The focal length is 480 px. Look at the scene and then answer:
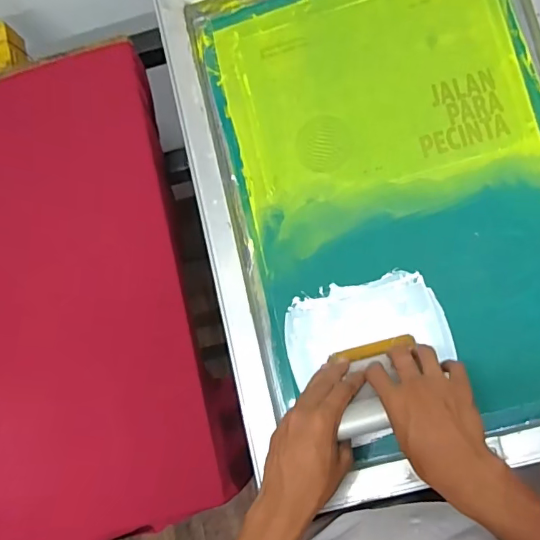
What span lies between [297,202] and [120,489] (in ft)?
1.415

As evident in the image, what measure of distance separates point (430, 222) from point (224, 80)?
0.325 m

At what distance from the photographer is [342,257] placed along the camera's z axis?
569 millimetres

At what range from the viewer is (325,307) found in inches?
22.00

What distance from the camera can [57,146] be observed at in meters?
0.677

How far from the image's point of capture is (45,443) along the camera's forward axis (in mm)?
647

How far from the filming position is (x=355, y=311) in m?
0.545

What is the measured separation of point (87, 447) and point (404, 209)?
50.5 centimetres

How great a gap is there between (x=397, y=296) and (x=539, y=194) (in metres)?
0.198

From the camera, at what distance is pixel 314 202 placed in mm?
595

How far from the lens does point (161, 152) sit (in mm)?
696

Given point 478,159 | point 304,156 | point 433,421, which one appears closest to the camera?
point 433,421

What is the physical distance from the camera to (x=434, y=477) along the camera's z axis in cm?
35.3

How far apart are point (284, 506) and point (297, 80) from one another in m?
0.503

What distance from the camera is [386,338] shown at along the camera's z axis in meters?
0.521

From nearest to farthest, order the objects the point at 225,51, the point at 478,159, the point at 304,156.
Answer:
1. the point at 478,159
2. the point at 304,156
3. the point at 225,51

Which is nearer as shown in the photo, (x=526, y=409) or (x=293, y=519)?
(x=293, y=519)

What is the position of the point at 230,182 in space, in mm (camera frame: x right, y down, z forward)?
(-41, -103, 629)

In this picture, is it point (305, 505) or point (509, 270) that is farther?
point (509, 270)

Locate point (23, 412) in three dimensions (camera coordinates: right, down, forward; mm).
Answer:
(-307, 188, 657)

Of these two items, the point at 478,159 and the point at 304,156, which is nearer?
the point at 478,159

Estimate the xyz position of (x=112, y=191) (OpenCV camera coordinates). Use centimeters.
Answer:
(-18.9, -9.1, 66.4)

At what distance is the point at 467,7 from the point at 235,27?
29.4 cm
